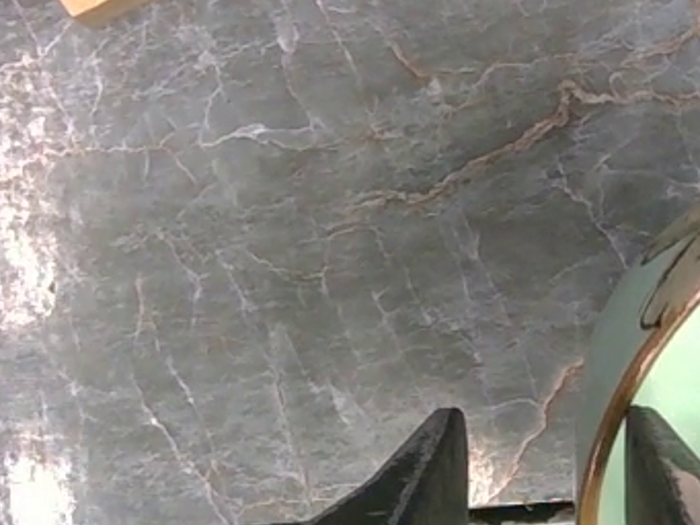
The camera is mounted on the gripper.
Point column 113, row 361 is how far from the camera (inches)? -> roughly 8.6 inches
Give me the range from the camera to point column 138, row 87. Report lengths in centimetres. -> roughly 21.0 centimetres
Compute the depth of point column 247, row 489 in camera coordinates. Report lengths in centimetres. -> roughly 22.6 centimetres
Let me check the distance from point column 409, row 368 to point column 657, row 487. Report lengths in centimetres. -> roughly 12.8 centimetres
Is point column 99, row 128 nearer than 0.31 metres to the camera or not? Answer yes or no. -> yes
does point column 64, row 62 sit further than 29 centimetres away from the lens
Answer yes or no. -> no
